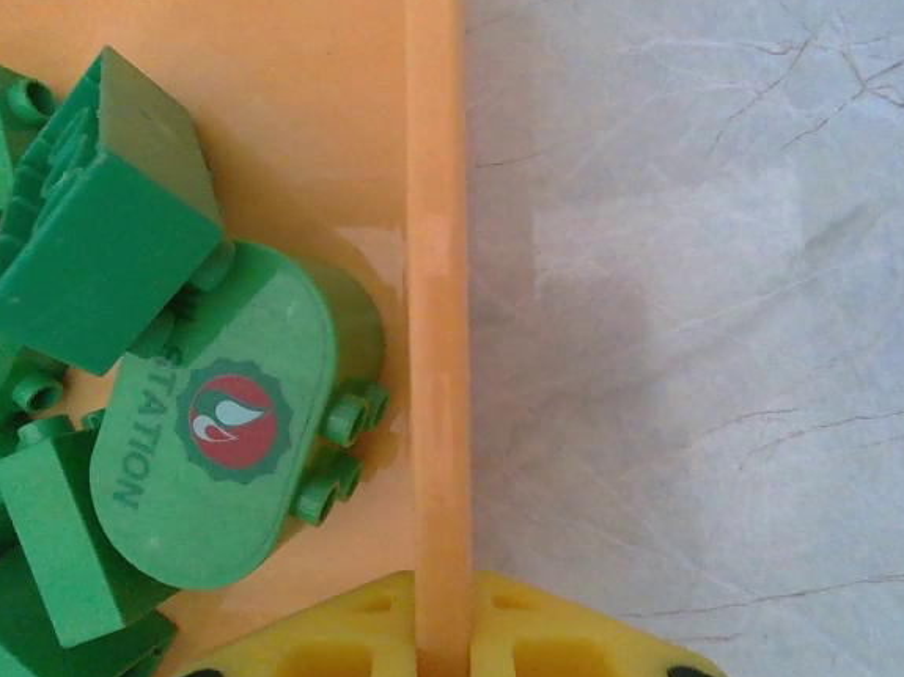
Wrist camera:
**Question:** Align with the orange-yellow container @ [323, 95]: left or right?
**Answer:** left

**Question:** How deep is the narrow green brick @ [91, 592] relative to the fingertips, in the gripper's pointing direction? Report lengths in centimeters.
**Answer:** 1.7

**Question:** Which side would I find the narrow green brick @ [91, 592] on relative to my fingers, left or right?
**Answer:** left

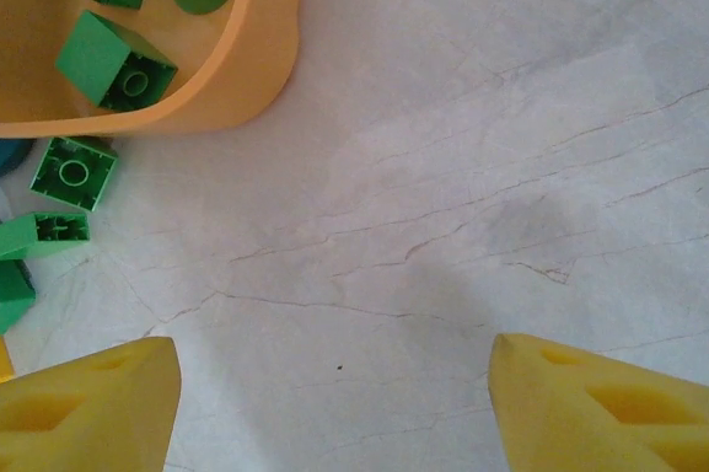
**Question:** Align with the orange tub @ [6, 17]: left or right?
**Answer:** left

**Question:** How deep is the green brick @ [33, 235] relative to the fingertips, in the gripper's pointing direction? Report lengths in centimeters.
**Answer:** 12.4

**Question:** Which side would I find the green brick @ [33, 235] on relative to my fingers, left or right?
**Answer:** left

